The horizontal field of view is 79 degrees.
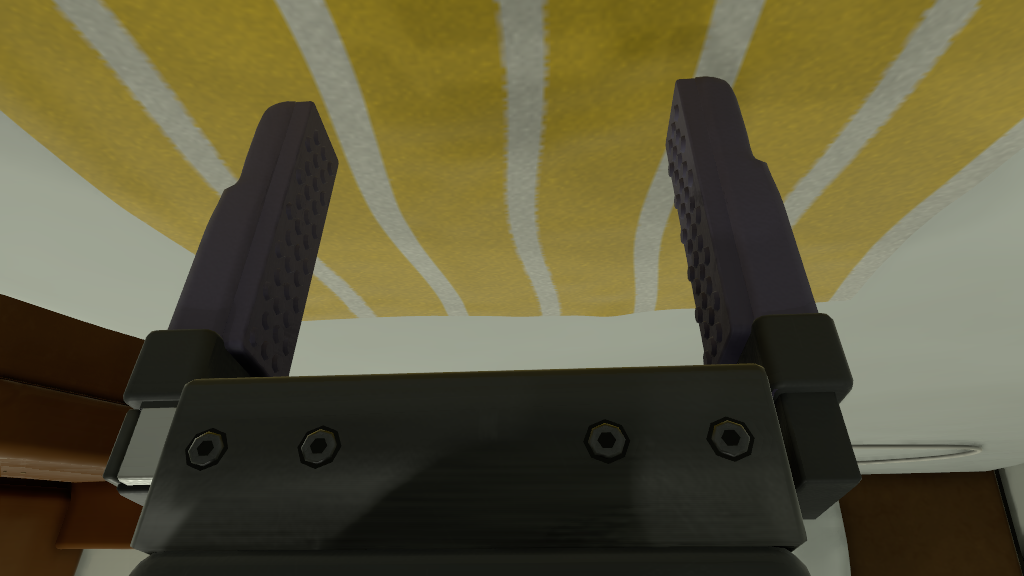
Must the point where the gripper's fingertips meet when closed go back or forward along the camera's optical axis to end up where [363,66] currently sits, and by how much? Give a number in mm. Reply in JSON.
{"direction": "forward", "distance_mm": 34}

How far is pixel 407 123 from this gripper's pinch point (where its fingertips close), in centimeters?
6.3

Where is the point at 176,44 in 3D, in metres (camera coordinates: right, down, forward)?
(-0.082, -0.059, 0.152)

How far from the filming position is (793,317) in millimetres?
83

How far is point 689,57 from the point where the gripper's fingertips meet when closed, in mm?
62

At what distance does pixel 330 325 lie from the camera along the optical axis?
0.37 m

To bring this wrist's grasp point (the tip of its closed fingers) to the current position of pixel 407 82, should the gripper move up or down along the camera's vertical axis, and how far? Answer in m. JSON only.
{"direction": "up", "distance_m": 0.021}

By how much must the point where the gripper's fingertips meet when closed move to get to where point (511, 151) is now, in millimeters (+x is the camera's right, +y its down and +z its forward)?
(3, -9, 70)

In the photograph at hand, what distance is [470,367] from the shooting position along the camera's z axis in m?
0.46

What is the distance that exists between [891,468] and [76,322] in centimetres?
187.1

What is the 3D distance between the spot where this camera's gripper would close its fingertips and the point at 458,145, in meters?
0.07

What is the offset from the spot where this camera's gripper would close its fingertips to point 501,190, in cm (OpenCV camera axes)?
(0.0, -0.1, 9.2)

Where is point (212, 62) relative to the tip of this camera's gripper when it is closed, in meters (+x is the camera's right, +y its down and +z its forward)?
(-0.073, -0.024, 0.032)

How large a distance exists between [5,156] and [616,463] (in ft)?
0.74

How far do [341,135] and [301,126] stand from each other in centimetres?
7.3

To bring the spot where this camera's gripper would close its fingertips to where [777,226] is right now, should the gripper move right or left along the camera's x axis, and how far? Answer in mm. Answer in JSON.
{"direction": "right", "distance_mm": 43}

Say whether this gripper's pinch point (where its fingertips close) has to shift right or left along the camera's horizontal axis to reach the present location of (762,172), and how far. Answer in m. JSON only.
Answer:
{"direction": "right", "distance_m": 0.044}

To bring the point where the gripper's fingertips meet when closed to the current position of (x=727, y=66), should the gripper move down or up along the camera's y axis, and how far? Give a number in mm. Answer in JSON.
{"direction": "up", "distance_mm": 23}

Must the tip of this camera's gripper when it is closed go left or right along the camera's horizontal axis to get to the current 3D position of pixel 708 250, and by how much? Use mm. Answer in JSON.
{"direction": "right", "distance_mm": 34}

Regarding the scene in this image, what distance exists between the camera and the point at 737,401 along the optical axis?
0.224ft
